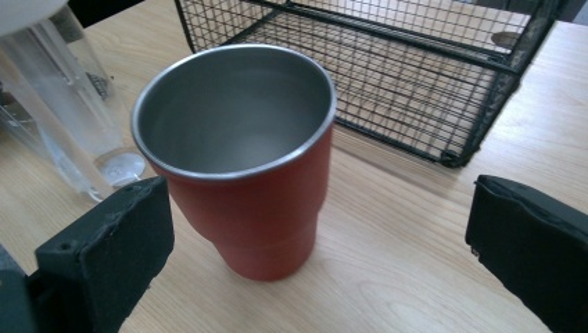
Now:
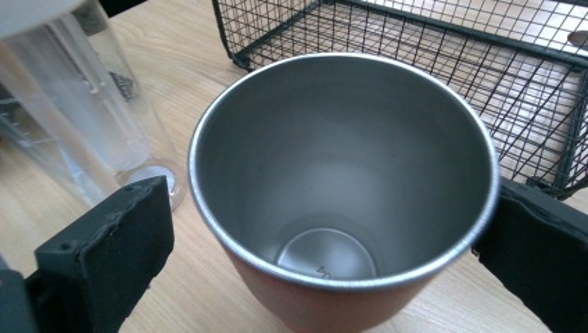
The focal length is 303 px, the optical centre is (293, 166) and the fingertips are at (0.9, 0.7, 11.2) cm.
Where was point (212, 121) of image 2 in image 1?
[149, 99]
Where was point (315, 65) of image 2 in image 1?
[230, 55]
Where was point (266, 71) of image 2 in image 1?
[194, 59]
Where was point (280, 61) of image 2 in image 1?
[203, 52]
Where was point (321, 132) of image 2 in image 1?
[246, 109]
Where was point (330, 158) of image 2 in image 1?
[255, 128]
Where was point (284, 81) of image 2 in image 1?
[206, 67]
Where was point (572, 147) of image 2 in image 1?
[478, 127]
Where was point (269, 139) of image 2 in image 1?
[203, 114]
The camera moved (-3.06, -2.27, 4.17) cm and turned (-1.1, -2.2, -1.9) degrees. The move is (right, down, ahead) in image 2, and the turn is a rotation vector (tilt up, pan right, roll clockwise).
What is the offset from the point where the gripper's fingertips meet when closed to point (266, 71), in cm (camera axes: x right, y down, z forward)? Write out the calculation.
Match in image 1: (194, 59)
Lens distortion: small
With the camera's turn undone = (194, 59) rotated by (1.1, 2.2, 1.9) degrees = (210, 51)
Parallax in x = 210 - 266 = -56 px
Pixels from centre = 210 - 293 = -83 px
Depth = (focal length * move right - pixels from centre * move ahead) / parallax = (303 * (-3.06) - (-83) * 4.17) / (-56) = (-927.18 - (-346.11)) / (-56) = -581.07 / (-56) = 10.4 cm
Right of the camera = (x - centre x) * depth / focal length = (266 - 293) * 10.4 / 303 = -0.9 cm
Down from the camera = (y - centre y) * depth / focal length = (71 - 166) * 10.4 / 303 = -3.3 cm
Offset = (right, down, depth) - fingertips = (-0.9, -3.3, 10.4) - (0.9, 0.7, 11.2) = (-1.8, -4.0, -0.8) cm
Between the fingers? no
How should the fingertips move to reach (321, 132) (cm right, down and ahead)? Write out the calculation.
Match in image 1: (246, 109)
Lens distortion: small
With the camera's turn undone = (246, 109) rotated by (1.1, 2.2, 1.9) degrees = (260, 102)
Parallax in x = 260 - 321 = -61 px
Pixels from centre = 260 - 293 = -33 px
Depth = (focal length * move right - pixels from centre * move ahead) / parallax = (303 * (-3.06) - (-33) * 4.17) / (-61) = (-927.18 - (-137.61)) / (-61) = -789.57 / (-61) = 12.9 cm
Right of the camera = (x - centre x) * depth / focal length = (321 - 293) * 12.9 / 303 = 1.2 cm
Down from the camera = (y - centre y) * depth / focal length = (132 - 166) * 12.9 / 303 = -1.4 cm
Offset = (right, down, depth) - fingertips = (1.2, -1.4, 12.9) - (0.9, 0.7, 11.2) = (0.3, -2.1, 1.7) cm
Between the fingers? no
